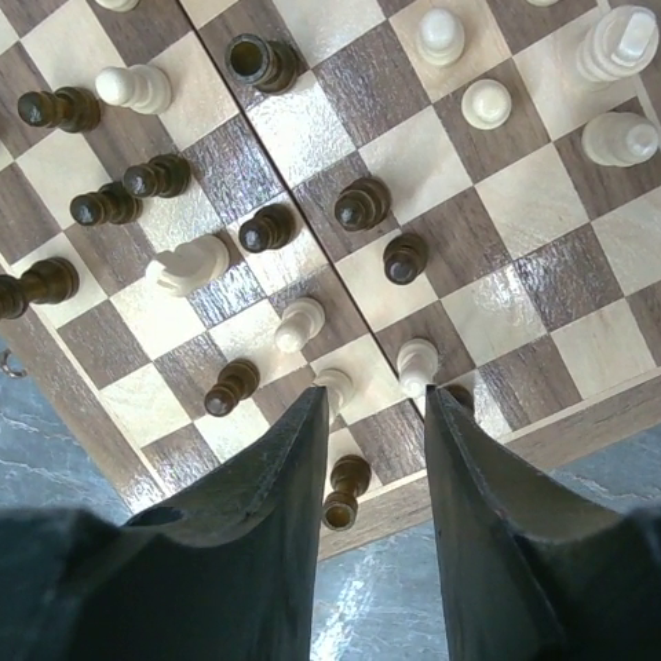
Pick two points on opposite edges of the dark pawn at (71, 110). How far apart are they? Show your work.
Physical span: about 2.8 cm
Edge pixels: (18, 110), (101, 110)
Span in the image = 101 - 18 = 83 px
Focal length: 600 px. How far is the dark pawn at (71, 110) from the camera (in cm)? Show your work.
Distance = focal length * physical span / span in the image = 600 * 2.8 / 83 = 20.2 cm
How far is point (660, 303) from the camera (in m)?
0.213
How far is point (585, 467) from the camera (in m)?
0.264
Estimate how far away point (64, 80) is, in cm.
21.2
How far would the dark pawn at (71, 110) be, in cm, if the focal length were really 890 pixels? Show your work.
Distance = focal length * physical span / span in the image = 890 * 2.8 / 83 = 30.0 cm
